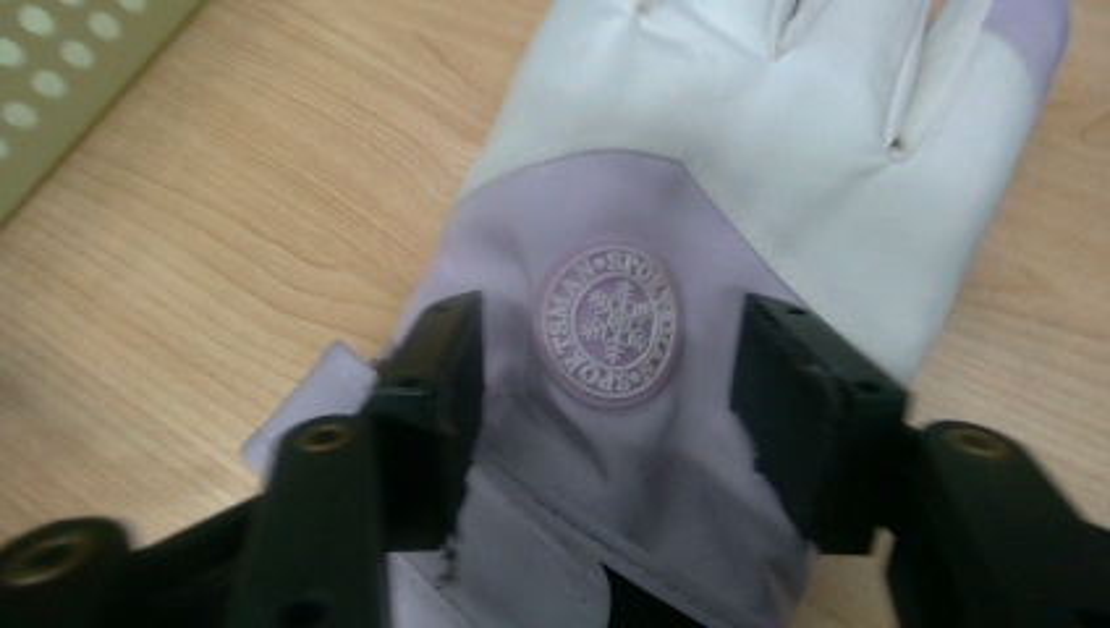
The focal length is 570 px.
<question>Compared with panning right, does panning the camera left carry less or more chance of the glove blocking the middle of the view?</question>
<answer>less</answer>
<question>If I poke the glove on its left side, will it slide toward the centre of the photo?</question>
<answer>no</answer>
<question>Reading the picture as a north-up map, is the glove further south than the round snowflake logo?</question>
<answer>no</answer>
